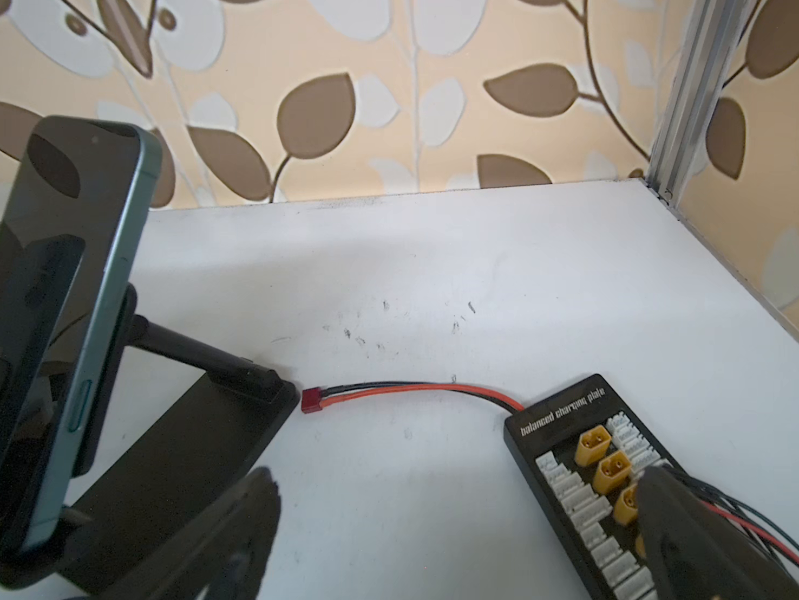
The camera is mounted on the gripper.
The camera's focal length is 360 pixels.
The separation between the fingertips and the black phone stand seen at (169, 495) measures 7 inches.
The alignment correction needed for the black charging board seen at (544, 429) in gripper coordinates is 2 inches to the right and 3 inches down.
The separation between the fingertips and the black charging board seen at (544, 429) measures 5 inches.
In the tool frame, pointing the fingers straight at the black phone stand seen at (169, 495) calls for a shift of 6 inches to the left and 4 inches down.
